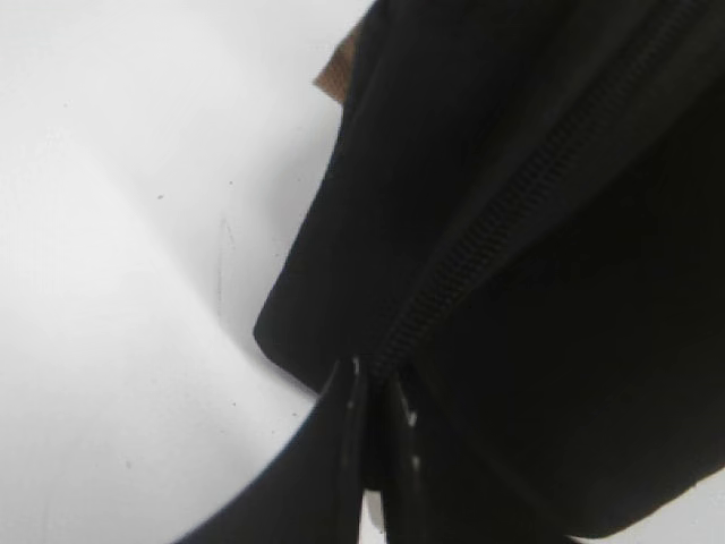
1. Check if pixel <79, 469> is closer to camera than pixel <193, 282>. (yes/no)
Yes.
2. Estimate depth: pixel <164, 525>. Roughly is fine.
Seen from the camera, pixel <164, 525> lies at a depth of 15 cm.
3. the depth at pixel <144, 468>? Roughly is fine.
Measured from the camera, pixel <144, 468> is 16 cm away.
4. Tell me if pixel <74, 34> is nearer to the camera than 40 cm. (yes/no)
Yes.
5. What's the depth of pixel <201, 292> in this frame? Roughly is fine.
Pixel <201, 292> appears at a camera distance of 19 cm.
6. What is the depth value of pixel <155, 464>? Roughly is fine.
In this image, the depth of pixel <155, 464> is roughly 16 cm.
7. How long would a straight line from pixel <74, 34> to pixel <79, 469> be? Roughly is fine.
The real-world distance between pixel <74, 34> and pixel <79, 469> is approximately 17 cm.
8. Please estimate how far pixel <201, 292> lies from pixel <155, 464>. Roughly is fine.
The straight-line distance between pixel <201, 292> and pixel <155, 464> is 6 cm.
